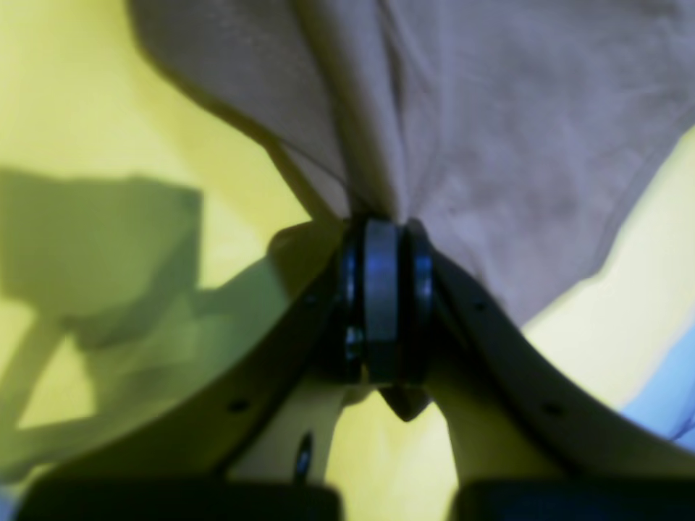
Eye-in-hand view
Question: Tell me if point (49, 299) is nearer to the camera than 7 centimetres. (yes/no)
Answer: no

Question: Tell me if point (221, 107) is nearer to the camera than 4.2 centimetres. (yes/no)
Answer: no

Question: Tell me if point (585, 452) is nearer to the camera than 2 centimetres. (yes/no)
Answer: no

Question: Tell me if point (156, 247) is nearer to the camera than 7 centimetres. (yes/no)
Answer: no

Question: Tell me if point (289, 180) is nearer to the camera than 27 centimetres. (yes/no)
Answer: yes

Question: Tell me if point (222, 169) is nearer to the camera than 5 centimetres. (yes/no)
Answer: no

